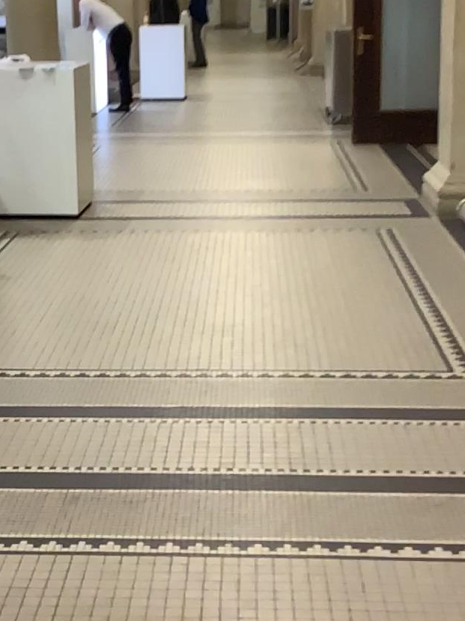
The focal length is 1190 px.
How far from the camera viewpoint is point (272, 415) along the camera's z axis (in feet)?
13.5

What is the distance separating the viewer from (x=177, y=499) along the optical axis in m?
3.50

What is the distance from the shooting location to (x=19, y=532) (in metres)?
3.28

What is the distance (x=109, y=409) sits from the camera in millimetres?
4200

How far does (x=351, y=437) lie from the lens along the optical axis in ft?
12.9

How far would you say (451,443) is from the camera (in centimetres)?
386
